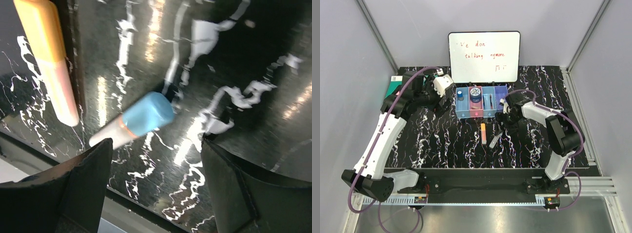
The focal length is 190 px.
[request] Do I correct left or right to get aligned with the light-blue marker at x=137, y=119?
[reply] Should be left.
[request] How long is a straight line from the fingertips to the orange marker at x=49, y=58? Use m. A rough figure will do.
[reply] That's about 0.10 m.
